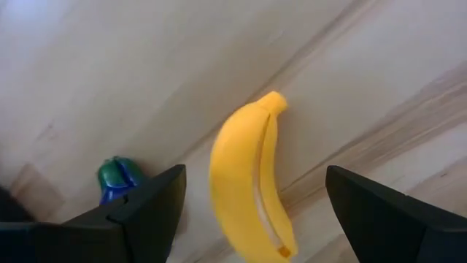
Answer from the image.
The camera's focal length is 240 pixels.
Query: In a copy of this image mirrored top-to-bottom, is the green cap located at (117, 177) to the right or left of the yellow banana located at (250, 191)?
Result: Left.
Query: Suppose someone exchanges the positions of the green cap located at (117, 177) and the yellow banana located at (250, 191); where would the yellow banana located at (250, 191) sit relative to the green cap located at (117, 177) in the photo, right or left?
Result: Left.
